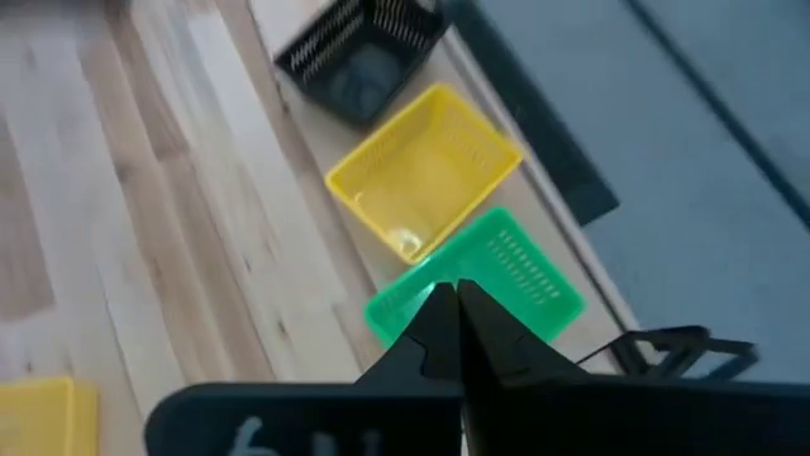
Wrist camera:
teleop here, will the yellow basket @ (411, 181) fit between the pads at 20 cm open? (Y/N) Y
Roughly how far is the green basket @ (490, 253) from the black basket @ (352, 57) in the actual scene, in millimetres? approx 269 mm
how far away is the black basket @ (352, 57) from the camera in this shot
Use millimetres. It's roughly 459 mm from the lens.
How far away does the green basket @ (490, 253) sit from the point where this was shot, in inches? About 14.9 in.
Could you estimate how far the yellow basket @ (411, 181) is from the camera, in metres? It's roughly 0.430 m from the lens.
